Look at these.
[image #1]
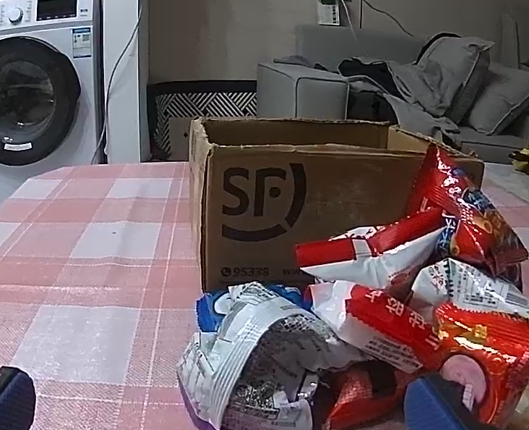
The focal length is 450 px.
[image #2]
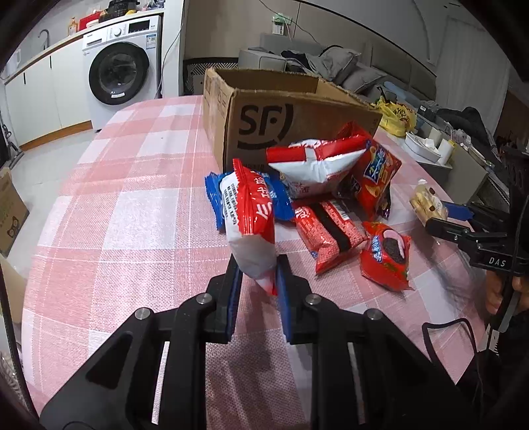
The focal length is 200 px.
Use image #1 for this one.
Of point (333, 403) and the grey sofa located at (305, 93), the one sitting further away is the grey sofa located at (305, 93).
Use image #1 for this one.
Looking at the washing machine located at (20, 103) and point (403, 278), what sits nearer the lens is point (403, 278).
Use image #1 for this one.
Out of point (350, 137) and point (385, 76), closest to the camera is point (350, 137).
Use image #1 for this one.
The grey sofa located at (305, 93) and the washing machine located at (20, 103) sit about 1.39 meters from each other.
